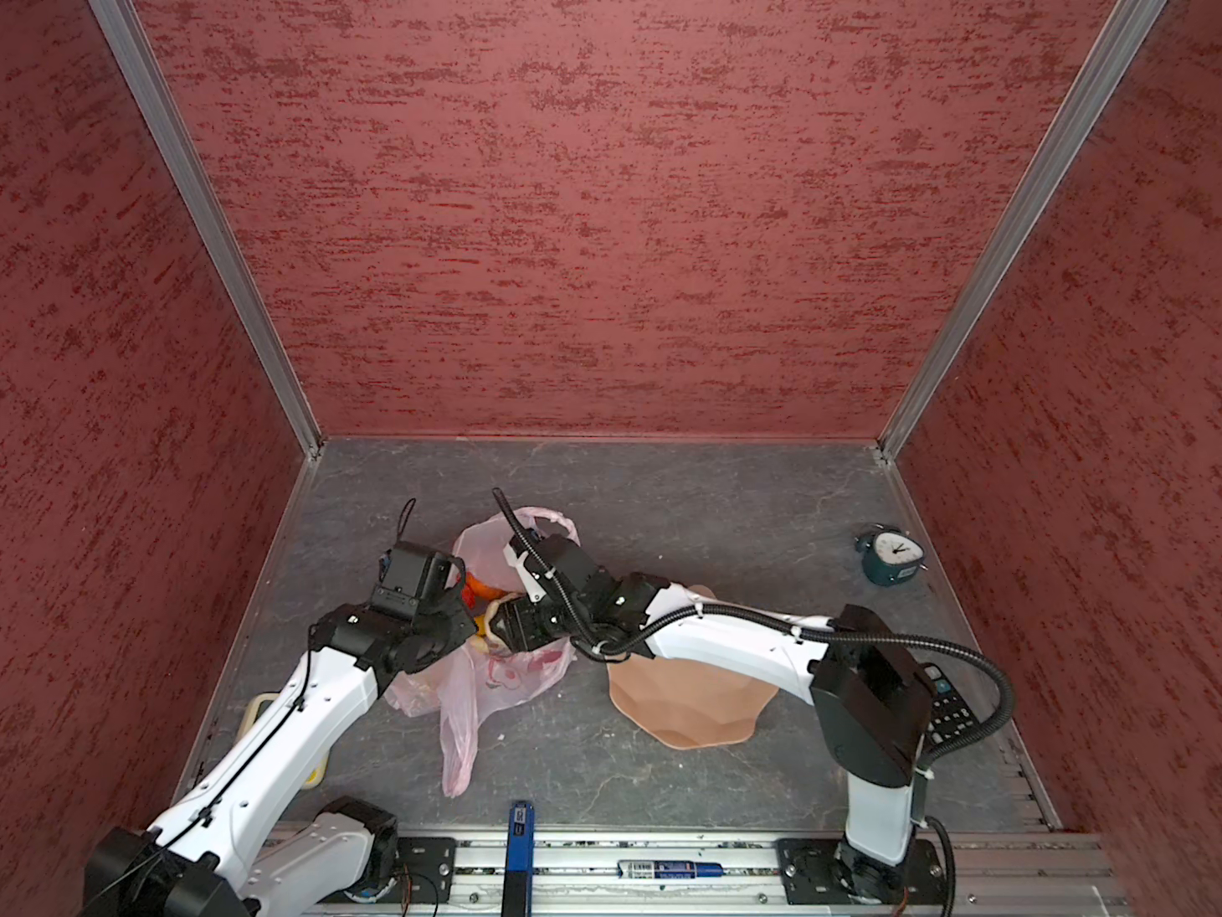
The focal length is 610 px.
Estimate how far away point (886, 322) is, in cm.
106.4
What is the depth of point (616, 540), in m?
1.08
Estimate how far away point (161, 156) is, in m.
0.82
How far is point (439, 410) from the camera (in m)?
1.23
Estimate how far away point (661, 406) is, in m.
1.21
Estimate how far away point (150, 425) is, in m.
0.80
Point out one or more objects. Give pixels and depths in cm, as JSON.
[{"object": "small teal alarm clock", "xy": [891, 556], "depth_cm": 101.8}]
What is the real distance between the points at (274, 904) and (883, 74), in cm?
111.6
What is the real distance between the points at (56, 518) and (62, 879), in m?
0.40
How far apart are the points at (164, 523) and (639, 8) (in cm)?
89.4
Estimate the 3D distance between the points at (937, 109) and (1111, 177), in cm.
23.1
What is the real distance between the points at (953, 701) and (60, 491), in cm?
118.0
